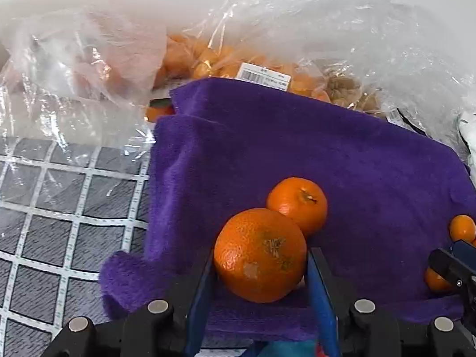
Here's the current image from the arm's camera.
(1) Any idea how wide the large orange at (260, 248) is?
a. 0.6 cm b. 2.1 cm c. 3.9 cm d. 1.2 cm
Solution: c
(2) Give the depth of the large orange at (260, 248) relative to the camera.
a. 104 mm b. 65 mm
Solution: a
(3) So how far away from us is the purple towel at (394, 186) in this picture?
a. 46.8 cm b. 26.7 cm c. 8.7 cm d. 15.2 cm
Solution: b
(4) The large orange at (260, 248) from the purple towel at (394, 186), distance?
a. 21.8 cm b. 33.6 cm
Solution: a
